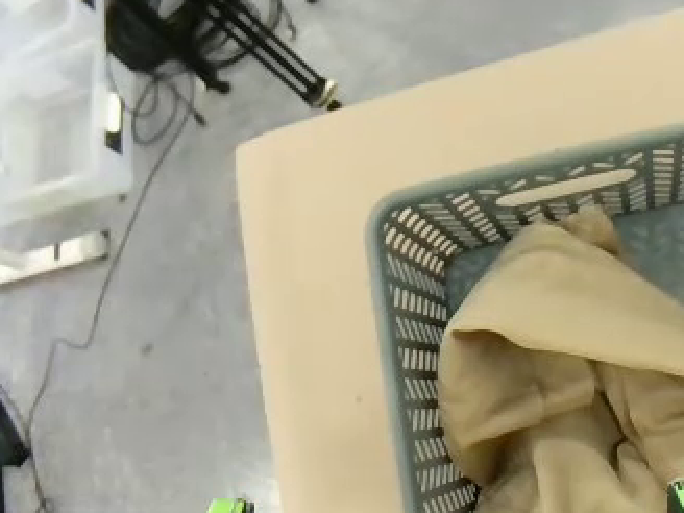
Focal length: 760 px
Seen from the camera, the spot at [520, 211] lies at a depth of 18.1 inches.
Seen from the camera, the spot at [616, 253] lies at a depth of 18.1 inches.
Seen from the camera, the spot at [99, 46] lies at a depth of 67.8 inches.
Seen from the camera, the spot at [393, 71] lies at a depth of 60.5 inches.
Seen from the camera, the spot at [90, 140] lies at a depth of 65.8 inches.
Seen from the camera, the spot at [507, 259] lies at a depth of 16.9 inches.
